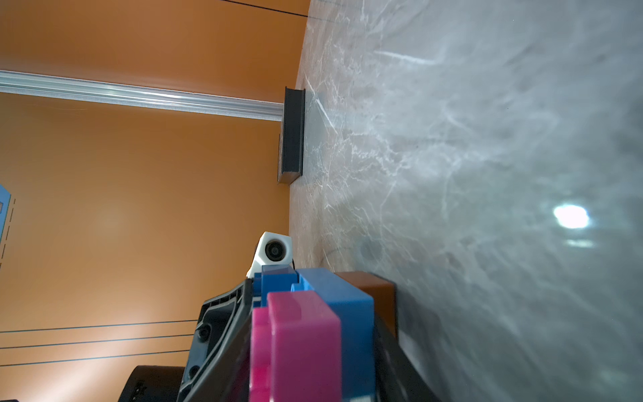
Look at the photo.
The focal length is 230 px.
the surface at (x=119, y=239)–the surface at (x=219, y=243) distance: 26 cm
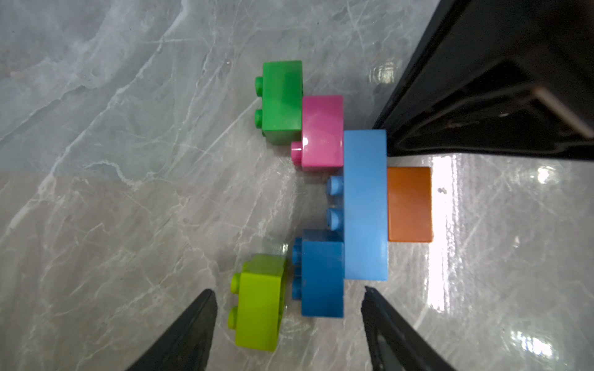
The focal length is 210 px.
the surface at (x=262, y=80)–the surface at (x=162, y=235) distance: 11 cm
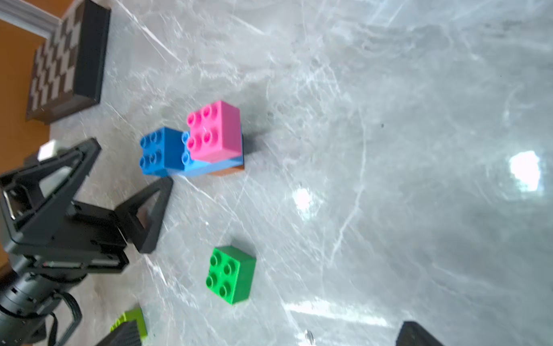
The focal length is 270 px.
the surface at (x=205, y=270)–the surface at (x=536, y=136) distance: 24 cm
